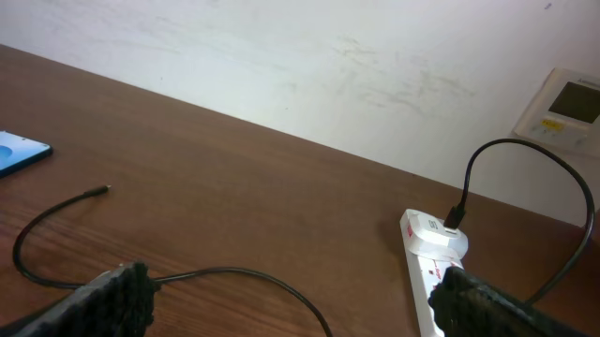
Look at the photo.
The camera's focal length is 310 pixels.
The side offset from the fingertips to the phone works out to 13 inches to the left.
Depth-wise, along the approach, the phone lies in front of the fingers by 10 inches.
